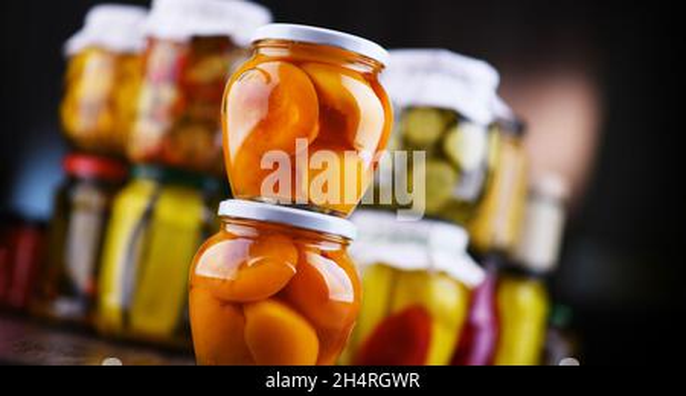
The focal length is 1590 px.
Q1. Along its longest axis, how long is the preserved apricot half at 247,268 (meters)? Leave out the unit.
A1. 0.059

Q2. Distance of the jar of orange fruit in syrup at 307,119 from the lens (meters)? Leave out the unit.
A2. 0.917

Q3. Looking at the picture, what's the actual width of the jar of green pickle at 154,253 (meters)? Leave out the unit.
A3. 0.071

